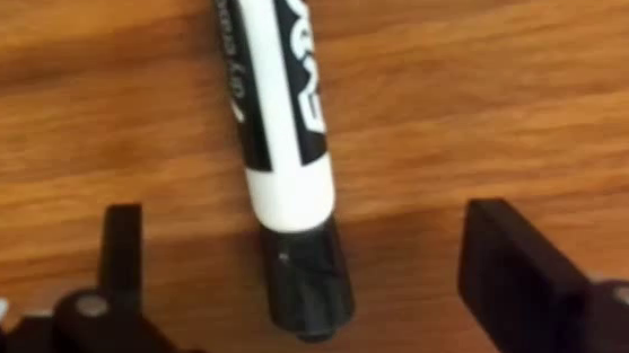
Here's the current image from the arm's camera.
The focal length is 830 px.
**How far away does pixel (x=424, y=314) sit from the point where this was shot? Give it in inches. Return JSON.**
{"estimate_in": 8}

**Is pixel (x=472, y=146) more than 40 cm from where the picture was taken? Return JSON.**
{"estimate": false}

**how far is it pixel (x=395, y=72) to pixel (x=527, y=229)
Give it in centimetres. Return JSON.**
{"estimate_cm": 5}

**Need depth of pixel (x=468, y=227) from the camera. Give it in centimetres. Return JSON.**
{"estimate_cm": 17}

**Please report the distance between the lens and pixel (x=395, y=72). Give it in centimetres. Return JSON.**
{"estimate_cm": 18}

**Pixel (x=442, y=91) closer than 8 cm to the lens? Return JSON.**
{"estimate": false}

